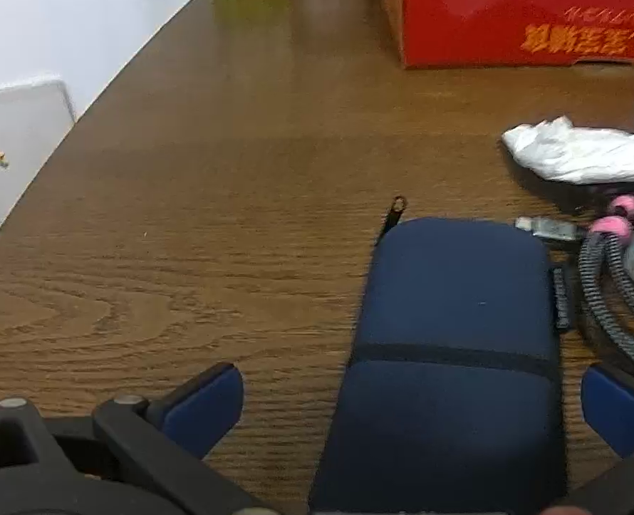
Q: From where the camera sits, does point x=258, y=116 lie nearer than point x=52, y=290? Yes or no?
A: No.
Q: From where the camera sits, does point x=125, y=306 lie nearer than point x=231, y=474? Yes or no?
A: No.
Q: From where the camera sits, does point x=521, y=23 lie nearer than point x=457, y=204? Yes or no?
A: No.
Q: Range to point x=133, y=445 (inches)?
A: In this image, the depth of point x=133, y=445 is roughly 3.2 inches.
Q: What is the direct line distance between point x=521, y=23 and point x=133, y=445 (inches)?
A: Going straight from point x=521, y=23 to point x=133, y=445 covers 13.8 inches.
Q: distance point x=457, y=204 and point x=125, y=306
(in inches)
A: The estimated distance from point x=125, y=306 to point x=457, y=204 is 6.4 inches.
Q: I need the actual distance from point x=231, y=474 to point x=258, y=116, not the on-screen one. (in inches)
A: Point x=231, y=474 and point x=258, y=116 sit about 9.0 inches from each other.
